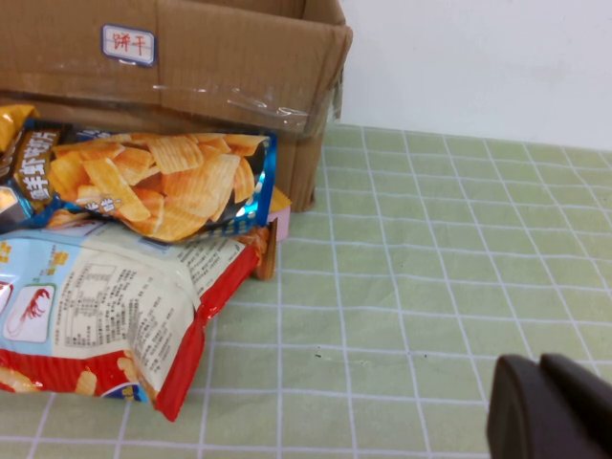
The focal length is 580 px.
Input: Which is closest to the camera between the point at column 89, row 286 and the point at column 30, row 79? Answer in a sentence.
Output: The point at column 89, row 286 is closest.
Input: Am I right that the point at column 26, row 362 is closer to the camera than the point at column 155, row 131, or not? Reply YES or NO.
Output: YES.
Input: What's the distance from my viewpoint to the point at column 251, row 232, in meters? No need to be exact. Answer in a sentence.
Output: Its depth is about 0.43 m.
Input: Is the point at column 364, row 377 more distant from the camera than 0.25 m? Reply YES or NO.
Output: YES.
